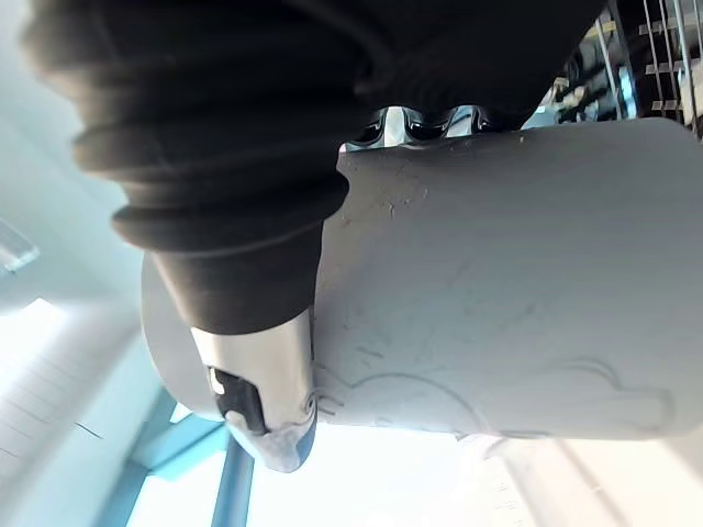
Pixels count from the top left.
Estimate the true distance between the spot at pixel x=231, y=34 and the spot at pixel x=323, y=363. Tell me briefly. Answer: Just about 2.7 in.
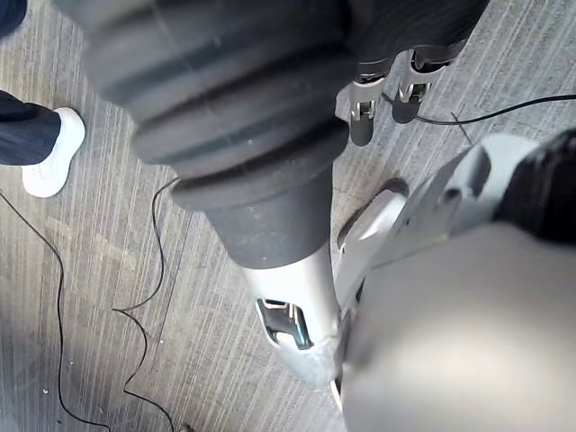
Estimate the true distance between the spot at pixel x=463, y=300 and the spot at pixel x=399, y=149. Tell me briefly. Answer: Just about 20.3 in.
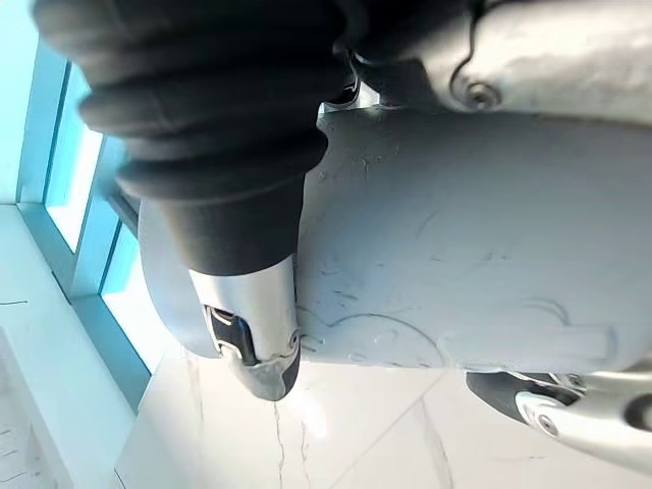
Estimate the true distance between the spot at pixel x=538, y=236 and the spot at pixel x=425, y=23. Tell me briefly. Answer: Just about 1.8 in.
